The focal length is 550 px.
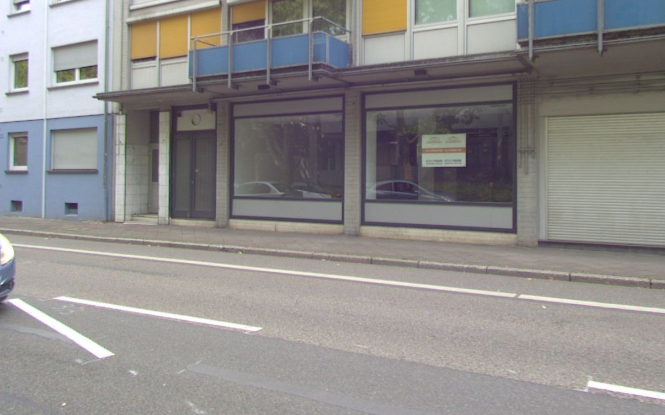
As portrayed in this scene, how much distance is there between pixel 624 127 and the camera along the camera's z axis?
1030 cm

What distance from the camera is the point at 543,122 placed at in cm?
1097

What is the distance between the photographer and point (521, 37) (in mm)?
11099

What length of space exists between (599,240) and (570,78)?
3081 millimetres

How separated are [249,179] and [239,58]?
3938mm

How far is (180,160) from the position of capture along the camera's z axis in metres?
15.9

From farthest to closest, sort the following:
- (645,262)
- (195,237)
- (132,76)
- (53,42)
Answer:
(53,42) → (132,76) → (195,237) → (645,262)

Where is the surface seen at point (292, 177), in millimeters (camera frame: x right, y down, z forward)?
(-1281, -959, 17630)

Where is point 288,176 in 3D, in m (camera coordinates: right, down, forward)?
(-1.38, -0.95, 17.41)

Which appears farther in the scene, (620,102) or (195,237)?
(195,237)

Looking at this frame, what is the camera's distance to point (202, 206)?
50.7ft

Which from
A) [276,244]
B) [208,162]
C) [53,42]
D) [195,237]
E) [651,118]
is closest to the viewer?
[651,118]

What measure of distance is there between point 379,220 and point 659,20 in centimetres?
676

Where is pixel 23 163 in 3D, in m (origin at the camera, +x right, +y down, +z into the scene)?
(-11.55, -1.62, 20.63)

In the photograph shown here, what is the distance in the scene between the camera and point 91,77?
2055cm

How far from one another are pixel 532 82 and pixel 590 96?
1.11 meters

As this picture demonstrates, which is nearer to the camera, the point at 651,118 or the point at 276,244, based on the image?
the point at 651,118

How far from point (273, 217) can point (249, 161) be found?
223cm

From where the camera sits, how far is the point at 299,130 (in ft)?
58.7

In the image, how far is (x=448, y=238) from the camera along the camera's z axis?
39.5ft

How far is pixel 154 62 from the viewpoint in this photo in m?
17.6

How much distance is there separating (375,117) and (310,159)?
541 centimetres

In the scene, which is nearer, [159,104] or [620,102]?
[620,102]
